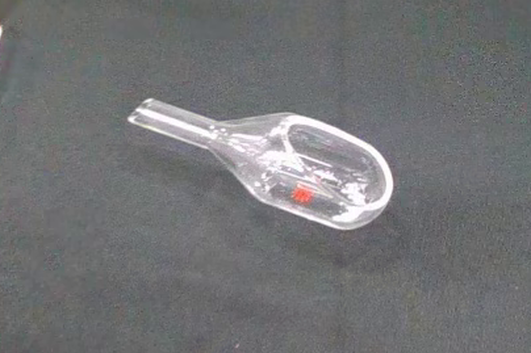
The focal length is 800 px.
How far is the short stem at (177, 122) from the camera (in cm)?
33.6
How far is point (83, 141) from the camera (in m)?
0.324
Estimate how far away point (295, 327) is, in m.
0.285
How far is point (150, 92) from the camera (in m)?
0.346
